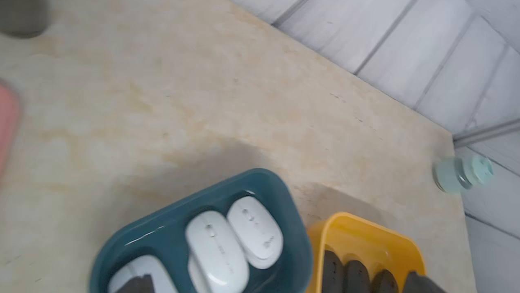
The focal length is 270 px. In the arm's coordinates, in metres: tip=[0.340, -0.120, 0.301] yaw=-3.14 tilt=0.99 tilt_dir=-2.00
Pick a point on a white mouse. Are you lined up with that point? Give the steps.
White mouse: at (219, 271)
Spot straight below the gripper: (137, 257)
Gap right in the image: about 0.091 m
Gap up in the image: about -0.014 m
Image right, in the arm's axes = (cos(yaw), sin(yaw)) = (cos(-3.14), sin(-3.14)) = (-1.000, -0.002)
Image up, in the arm's axes = (-sin(yaw), cos(yaw)) = (0.002, -1.000)
Move = gap right * image right + gap up * image up = 0.091 * (-1.000, -0.002) + (-0.014) * (0.002, -1.000) = (-0.091, 0.014) m
Goal = tip + move = (0.340, -0.120) + (-0.091, 0.014) = (0.249, -0.106) m
Length of the move = sqrt((-0.091)^2 + 0.014^2) = 0.092 m
Lined up (within 0.02 m)? 0.092 >= 0.02, so no
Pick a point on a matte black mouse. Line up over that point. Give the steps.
Matte black mouse: at (333, 267)
Spot straight below the gripper: (137, 257)
Gap right in the image: about 0.287 m
Gap up in the image: about -0.017 m
Image right, in the arm's axes = (cos(yaw), sin(yaw)) = (cos(-3.14), sin(-3.14)) = (-1.000, -0.002)
Image up, in the arm's axes = (-sin(yaw), cos(yaw)) = (0.002, -1.000)
Move = gap right * image right + gap up * image up = 0.287 * (-1.000, -0.002) + (-0.017) * (0.002, -1.000) = (-0.287, 0.016) m
Goal = tip + move = (0.340, -0.120) + (-0.287, 0.016) = (0.053, -0.104) m
Length of the move = sqrt((-0.287)^2 + 0.016^2) = 0.287 m
Lined up already (within 0.02 m)? 0.287 >= 0.02, so no
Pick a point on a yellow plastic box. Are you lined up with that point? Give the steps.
Yellow plastic box: at (347, 234)
Spot straight below the gripper: (137, 257)
Gap right in the image: about 0.342 m
Gap up in the image: about 0.028 m
Image right, in the arm's axes = (cos(yaw), sin(yaw)) = (cos(-3.14), sin(-3.14)) = (-1.000, -0.002)
Image up, in the arm's axes = (-sin(yaw), cos(yaw)) = (0.002, -1.000)
Move = gap right * image right + gap up * image up = 0.342 * (-1.000, -0.002) + 0.028 * (0.002, -1.000) = (-0.342, -0.029) m
Goal = tip + move = (0.340, -0.120) + (-0.342, -0.029) = (-0.002, -0.149) m
Length of the move = sqrt((-0.342)^2 + (-0.029)^2) = 0.343 m
Lined up (within 0.02 m)? 0.343 >= 0.02, so no
